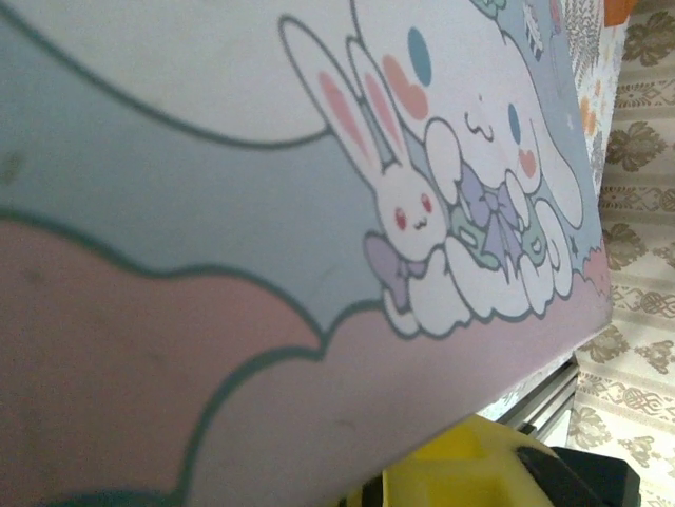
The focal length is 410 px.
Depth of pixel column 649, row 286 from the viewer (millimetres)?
552 mm

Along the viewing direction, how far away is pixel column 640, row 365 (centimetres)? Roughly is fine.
56 cm

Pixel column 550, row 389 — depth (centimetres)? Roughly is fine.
53 cm

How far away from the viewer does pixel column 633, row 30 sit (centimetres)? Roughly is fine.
56 cm

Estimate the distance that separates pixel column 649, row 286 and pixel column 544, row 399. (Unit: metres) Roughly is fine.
0.22 m

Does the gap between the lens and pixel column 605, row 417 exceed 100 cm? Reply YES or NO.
NO

